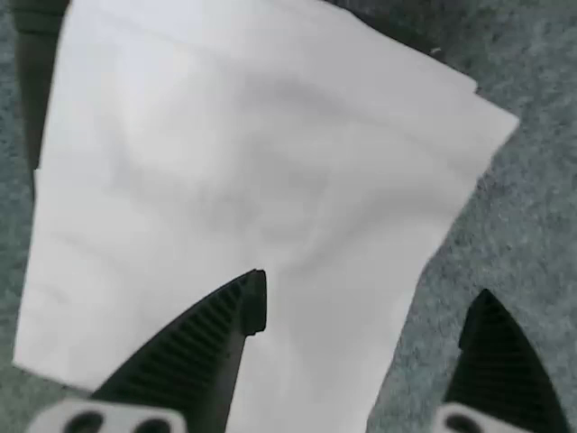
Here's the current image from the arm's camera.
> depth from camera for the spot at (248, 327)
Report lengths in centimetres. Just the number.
11.7
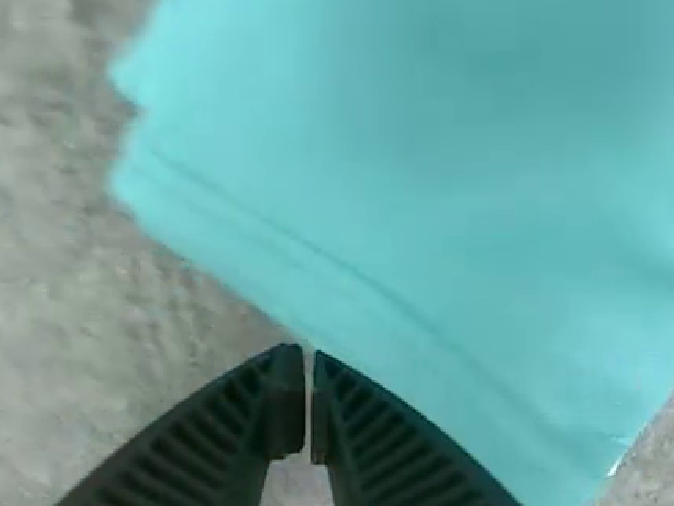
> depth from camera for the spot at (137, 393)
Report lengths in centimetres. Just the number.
25.2
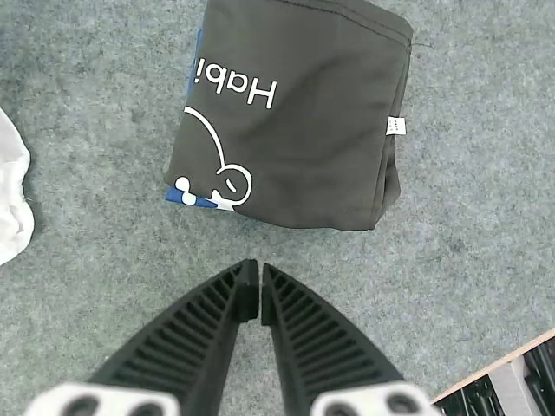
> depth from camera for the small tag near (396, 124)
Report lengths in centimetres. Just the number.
27.2
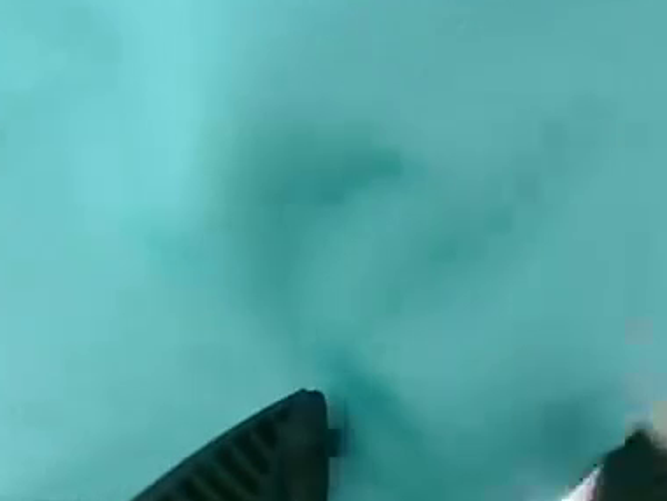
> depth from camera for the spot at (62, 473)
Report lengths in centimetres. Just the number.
17.7
